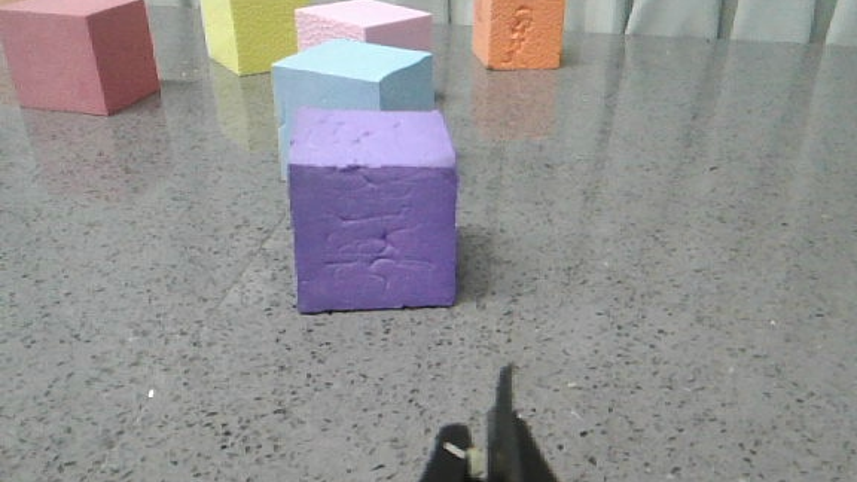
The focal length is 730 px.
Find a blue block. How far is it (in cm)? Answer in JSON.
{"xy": [342, 75], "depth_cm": 33.8}
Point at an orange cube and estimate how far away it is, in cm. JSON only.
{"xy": [517, 8], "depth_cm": 56.0}
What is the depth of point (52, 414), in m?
0.222
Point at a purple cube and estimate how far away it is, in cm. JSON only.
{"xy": [372, 174], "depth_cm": 25.0}
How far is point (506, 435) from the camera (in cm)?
10.4
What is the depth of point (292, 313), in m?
0.273
